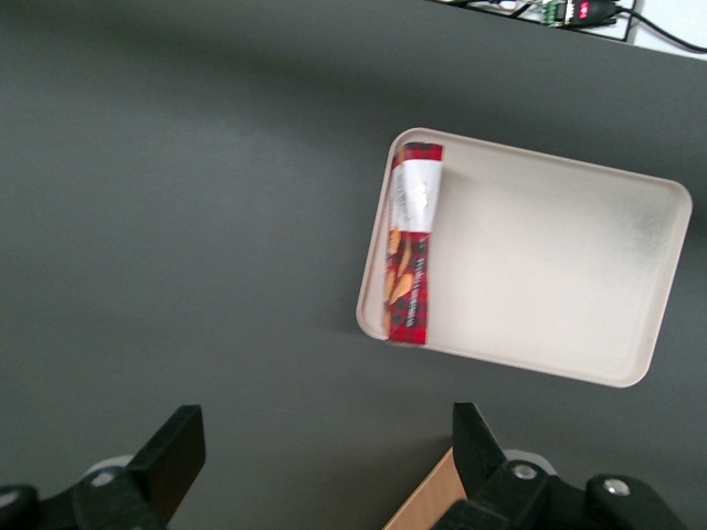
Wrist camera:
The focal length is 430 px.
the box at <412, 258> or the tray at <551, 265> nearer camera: The box.
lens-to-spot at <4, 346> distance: 56.4 cm.
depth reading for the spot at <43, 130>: 53.7 cm.
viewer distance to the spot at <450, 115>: 52.4 cm.
